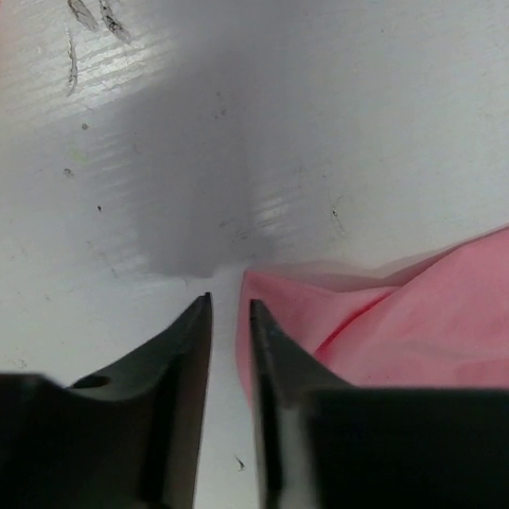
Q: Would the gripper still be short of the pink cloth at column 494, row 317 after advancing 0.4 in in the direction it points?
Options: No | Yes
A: Yes
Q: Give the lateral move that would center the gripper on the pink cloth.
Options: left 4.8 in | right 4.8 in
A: right 4.8 in
